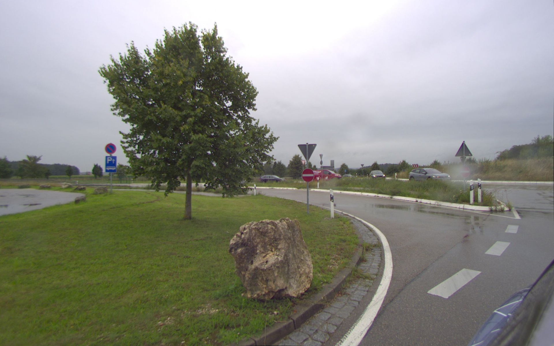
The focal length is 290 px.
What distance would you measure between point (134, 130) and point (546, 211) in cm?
1499

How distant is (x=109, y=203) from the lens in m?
10.5

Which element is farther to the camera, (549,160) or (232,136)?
(549,160)

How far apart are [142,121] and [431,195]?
597 inches

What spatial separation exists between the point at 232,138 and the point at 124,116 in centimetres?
296

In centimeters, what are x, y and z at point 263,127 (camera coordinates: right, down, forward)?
(-34, -138, 963)

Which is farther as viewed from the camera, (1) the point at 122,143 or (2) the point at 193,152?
(1) the point at 122,143

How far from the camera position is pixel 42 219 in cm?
736

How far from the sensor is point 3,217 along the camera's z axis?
324 inches

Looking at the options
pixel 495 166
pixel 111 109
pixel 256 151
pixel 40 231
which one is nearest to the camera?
pixel 40 231

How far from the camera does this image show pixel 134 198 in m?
13.4

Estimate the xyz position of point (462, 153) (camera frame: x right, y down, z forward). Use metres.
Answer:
(9.82, -0.82, 14.88)

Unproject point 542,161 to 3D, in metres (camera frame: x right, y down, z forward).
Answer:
(32.30, -0.92, 34.33)

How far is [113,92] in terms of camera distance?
7491 millimetres

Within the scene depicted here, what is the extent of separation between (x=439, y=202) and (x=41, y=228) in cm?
1629

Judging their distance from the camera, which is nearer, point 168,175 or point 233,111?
point 168,175

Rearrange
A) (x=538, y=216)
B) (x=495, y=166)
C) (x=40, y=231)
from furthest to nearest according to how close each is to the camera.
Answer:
(x=495, y=166)
(x=538, y=216)
(x=40, y=231)

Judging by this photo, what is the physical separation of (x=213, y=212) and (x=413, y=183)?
1708 cm

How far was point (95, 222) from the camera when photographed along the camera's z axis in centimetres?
777

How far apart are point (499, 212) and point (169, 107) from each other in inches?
525

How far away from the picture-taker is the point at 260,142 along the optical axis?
30.4 ft

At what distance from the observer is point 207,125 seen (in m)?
7.89

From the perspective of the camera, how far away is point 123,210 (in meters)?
9.76
